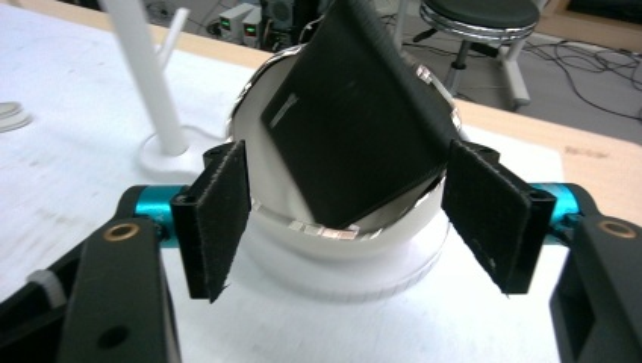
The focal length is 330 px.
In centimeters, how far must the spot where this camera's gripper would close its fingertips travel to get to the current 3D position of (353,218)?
7.4

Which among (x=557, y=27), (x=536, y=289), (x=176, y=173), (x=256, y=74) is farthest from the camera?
(x=557, y=27)

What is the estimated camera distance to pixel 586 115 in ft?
4.743

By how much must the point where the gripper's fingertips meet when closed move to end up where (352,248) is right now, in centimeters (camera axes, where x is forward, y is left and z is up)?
(5.5, -0.7, -2.8)

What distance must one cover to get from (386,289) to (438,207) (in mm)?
67

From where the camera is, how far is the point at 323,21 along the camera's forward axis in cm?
16.8

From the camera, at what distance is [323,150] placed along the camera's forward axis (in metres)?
0.190

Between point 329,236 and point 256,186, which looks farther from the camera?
point 256,186

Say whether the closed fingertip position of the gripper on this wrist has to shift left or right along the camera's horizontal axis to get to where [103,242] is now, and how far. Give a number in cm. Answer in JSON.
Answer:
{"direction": "left", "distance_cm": 5.4}

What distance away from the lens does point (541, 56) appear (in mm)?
1789

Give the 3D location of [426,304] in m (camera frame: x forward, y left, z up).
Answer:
(0.208, -0.067, -0.078)

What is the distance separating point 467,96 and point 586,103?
55.7 centimetres

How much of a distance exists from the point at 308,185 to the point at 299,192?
1.2 centimetres

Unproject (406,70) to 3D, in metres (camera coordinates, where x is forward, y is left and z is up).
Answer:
(0.148, -0.039, 0.050)

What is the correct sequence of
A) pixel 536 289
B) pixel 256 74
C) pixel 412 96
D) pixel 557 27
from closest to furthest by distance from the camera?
pixel 412 96 → pixel 256 74 → pixel 536 289 → pixel 557 27

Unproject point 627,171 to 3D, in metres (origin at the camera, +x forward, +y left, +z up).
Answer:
(0.330, -0.310, 0.009)

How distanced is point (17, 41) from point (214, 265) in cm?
50.8

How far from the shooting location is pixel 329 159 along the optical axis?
0.618 ft

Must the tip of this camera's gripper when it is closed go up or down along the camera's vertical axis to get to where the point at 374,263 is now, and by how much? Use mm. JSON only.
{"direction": "down", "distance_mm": 47}

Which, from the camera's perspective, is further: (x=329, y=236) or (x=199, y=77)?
(x=199, y=77)

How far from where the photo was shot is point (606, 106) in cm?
149.9

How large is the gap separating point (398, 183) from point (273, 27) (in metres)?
1.543

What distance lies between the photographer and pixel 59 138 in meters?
0.292

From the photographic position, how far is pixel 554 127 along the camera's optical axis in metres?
0.372

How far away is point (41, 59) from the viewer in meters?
0.379

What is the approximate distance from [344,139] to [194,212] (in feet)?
0.377

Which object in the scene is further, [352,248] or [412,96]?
[352,248]
